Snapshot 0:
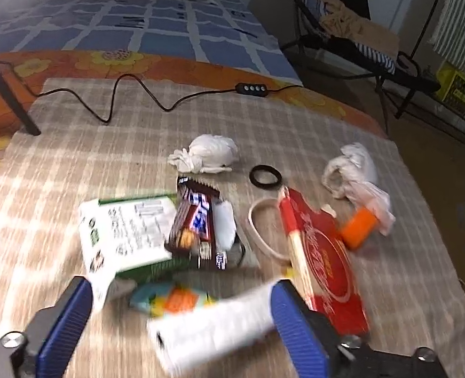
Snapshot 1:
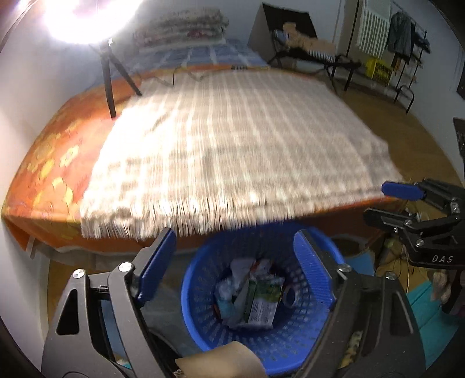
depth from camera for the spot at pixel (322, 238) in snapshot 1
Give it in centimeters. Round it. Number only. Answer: 25
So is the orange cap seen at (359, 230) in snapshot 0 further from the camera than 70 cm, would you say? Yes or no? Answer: no
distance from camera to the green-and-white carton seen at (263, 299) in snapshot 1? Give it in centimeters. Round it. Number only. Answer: 34
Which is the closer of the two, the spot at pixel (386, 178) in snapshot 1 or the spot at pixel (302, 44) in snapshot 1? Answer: spot at pixel (386, 178) in snapshot 1
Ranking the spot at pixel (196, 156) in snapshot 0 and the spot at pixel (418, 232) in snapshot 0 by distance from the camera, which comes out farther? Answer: spot at pixel (418, 232) in snapshot 0
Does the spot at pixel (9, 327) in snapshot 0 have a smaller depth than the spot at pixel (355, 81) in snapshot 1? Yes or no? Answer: yes
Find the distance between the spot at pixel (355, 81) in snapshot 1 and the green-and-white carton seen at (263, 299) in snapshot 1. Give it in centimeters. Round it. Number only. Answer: 264
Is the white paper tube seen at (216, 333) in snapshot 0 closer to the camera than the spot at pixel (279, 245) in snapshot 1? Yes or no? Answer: yes
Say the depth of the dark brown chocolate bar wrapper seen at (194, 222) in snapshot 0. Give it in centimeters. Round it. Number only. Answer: 21
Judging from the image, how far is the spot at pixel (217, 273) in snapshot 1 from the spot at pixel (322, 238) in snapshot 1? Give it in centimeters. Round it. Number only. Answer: 24
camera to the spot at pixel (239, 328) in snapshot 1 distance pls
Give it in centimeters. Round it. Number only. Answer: 31
